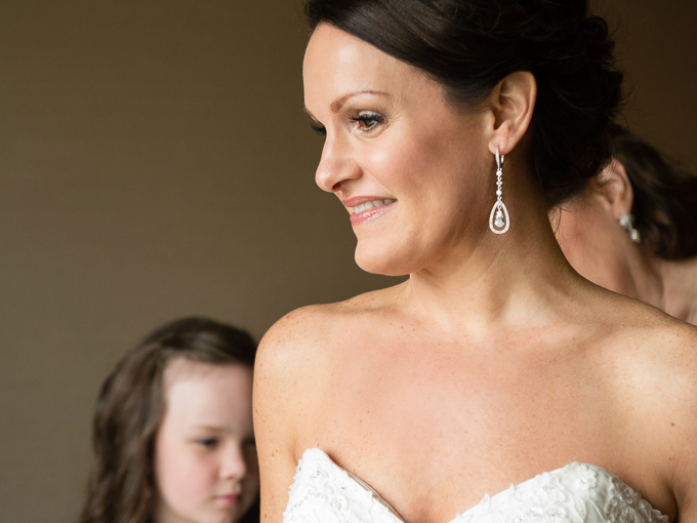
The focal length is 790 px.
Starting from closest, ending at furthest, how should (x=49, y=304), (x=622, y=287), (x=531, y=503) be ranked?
(x=531, y=503)
(x=622, y=287)
(x=49, y=304)

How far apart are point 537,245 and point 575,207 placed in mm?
493

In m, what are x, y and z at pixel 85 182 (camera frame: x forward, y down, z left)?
(3.02, -0.31, 1.02)

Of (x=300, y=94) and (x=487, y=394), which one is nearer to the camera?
(x=487, y=394)

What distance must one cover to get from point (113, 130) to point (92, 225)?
0.38 metres

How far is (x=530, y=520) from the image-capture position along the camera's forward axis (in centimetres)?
115

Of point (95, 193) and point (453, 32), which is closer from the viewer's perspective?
point (453, 32)

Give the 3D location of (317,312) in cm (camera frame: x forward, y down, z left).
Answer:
(150, 10, 6)

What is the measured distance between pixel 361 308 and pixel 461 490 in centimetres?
41

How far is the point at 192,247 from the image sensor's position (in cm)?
316

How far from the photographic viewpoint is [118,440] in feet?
7.86

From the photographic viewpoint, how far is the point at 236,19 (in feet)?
10.6

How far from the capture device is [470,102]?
48.2 inches

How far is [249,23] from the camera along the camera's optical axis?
324cm

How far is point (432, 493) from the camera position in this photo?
4.07 ft

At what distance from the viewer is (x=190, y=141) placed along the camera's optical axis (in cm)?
316

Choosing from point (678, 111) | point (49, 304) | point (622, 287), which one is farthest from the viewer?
point (678, 111)

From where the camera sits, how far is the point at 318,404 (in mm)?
1393

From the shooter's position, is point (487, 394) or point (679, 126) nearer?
point (487, 394)

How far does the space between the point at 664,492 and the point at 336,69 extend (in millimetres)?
816

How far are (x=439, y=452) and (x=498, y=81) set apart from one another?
59cm

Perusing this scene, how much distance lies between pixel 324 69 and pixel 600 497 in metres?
0.76

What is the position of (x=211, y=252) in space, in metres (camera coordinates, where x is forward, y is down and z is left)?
(3.18, -0.04, 0.56)
